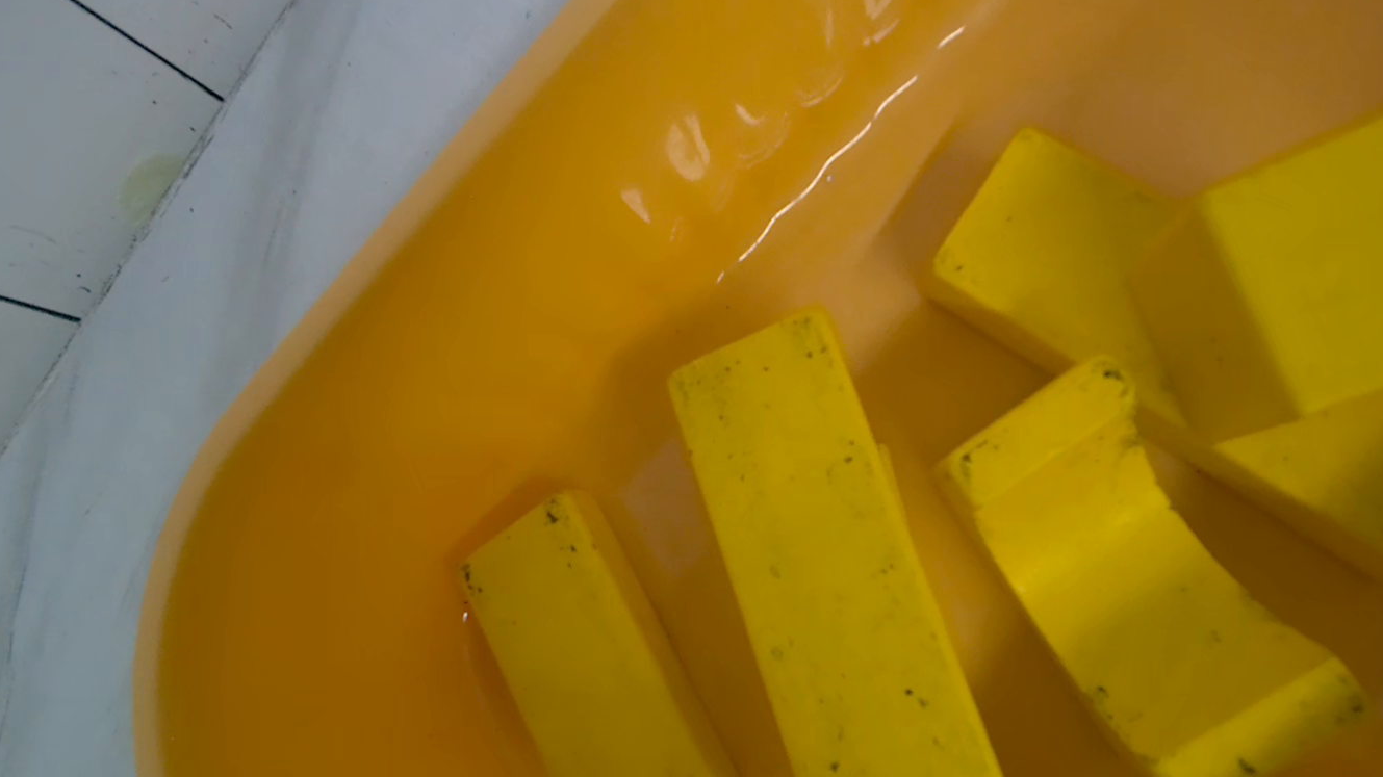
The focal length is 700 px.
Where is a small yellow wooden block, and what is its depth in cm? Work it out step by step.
Pixel: (587, 657)
Edge pixels: (521, 714), (666, 639)
Size in pixels = √((666 - 521)² + (714 - 639)²) = 163 px
Real size ≈ 3.1 cm
Depth = focal length × real size / size in pixels = 700 × 3.1 / 163 = 13.3 cm
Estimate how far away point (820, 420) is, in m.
0.11
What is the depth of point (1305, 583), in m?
0.12
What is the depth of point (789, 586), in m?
0.11
